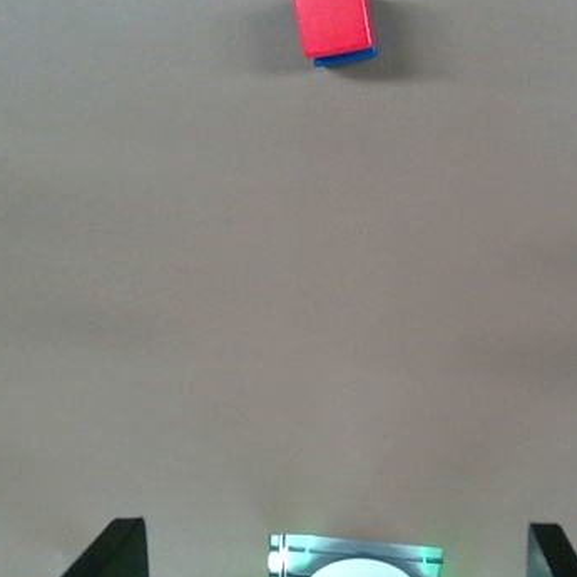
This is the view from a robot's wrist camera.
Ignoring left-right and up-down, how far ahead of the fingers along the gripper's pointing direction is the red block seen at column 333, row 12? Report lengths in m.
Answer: 0.325 m
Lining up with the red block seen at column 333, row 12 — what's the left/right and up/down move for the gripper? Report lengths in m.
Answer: 0.024 m left, 0.231 m up
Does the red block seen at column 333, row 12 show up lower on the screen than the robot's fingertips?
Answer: no
